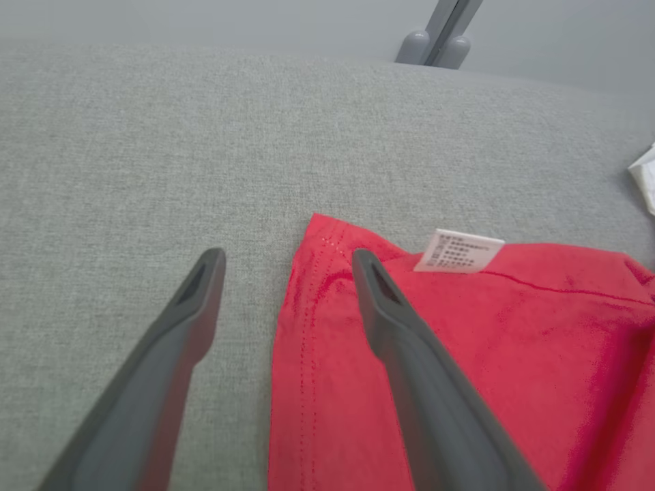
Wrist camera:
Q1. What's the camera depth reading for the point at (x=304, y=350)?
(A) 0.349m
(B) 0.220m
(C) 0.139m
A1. C

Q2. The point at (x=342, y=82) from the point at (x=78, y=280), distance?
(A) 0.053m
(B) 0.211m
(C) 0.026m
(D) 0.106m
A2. B

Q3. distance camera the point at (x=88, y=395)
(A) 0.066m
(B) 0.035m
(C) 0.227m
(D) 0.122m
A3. D

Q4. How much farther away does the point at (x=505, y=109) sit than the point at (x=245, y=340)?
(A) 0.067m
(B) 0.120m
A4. B

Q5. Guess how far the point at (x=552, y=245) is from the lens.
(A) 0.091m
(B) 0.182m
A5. B

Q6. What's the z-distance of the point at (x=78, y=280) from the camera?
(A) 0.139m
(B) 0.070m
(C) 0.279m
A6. A

